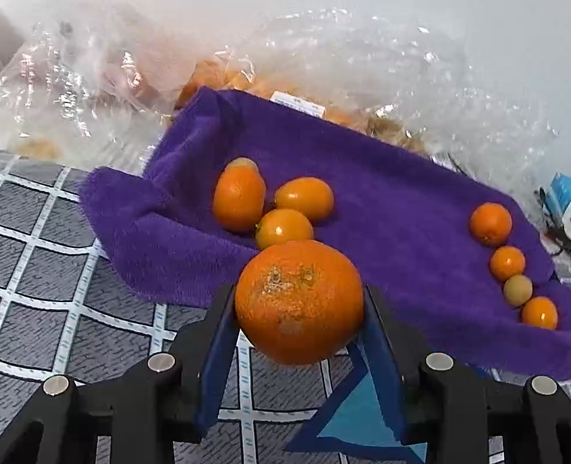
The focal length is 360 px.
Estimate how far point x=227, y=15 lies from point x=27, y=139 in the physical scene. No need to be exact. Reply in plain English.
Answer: Close to 291 millimetres.
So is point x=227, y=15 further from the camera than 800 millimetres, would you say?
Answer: no
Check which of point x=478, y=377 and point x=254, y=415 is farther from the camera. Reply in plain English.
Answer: Point x=254, y=415, by depth.
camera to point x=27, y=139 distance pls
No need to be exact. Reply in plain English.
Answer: 216 millimetres or so.
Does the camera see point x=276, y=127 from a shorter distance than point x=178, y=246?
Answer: no
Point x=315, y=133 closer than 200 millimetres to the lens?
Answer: no
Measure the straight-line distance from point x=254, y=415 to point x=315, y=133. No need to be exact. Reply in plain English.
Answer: About 258 millimetres apart.
